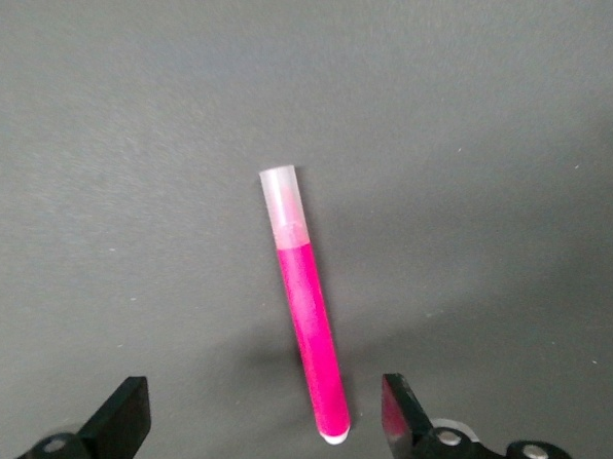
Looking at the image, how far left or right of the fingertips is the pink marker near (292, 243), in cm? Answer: 1.0 to the right
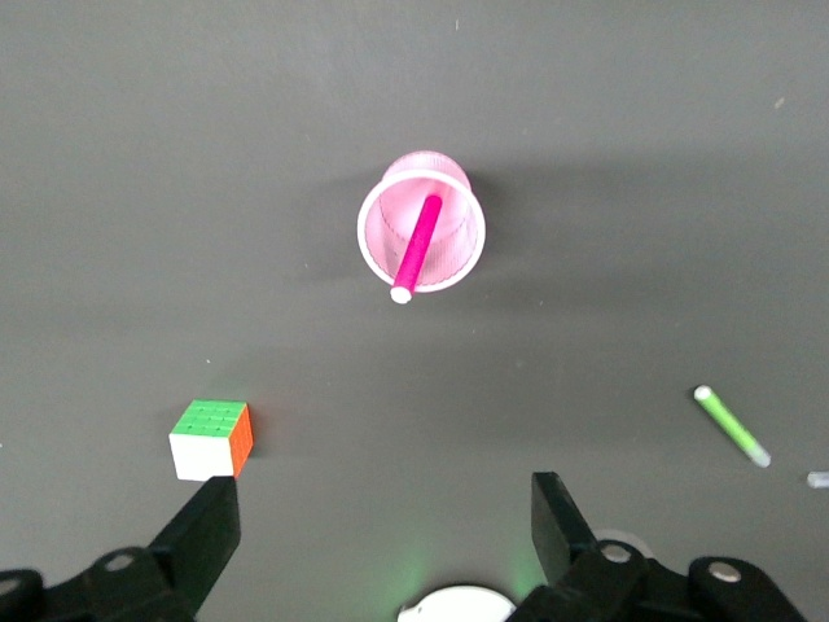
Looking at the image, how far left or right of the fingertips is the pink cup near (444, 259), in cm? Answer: 3.1 to the right
